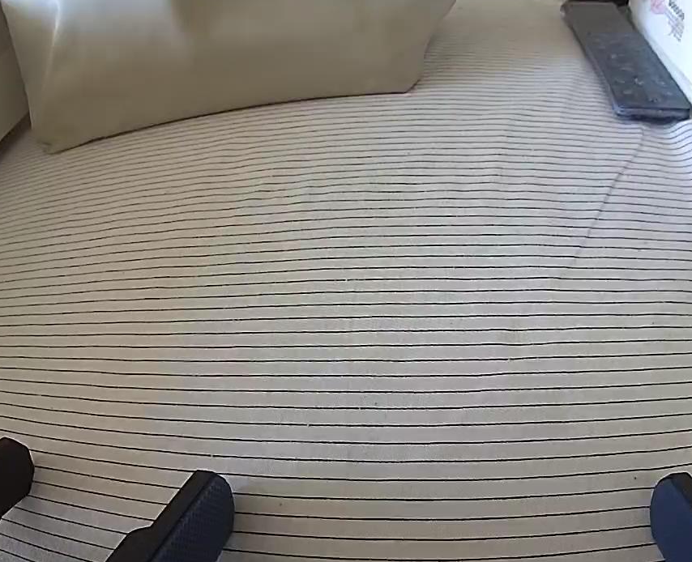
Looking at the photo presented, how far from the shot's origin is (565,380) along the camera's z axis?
122mm

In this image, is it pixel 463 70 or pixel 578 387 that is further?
pixel 463 70

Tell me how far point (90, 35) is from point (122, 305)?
6.11 inches

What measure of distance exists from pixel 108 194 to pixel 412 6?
0.172 meters

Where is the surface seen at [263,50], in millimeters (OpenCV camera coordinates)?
(-44, -112, 225)

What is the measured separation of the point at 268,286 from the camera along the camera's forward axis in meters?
0.162

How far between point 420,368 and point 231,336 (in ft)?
0.193

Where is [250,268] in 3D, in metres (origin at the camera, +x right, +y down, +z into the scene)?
(-0.033, -0.005, 0.169)

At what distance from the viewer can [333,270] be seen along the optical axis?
162 millimetres

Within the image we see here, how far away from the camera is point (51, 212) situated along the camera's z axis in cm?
22.2

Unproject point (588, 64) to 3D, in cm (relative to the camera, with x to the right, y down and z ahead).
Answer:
(13.7, -13.4, 25.3)

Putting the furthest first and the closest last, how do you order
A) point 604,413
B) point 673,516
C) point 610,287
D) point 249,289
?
point 249,289 > point 610,287 > point 604,413 > point 673,516

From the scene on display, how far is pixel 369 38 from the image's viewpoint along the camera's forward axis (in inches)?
8.86

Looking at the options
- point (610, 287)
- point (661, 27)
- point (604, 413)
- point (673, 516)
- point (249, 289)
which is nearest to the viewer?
point (673, 516)

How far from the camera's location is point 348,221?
0.177 metres

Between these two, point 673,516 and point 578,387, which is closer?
point 673,516

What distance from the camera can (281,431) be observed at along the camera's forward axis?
127 millimetres

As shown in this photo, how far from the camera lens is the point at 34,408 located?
0.144 metres

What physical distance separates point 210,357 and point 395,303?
58mm

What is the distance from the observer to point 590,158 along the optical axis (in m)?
0.188

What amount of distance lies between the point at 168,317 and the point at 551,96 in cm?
20.1

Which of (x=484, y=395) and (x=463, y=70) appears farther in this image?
(x=463, y=70)

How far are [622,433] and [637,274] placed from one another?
5.9 cm
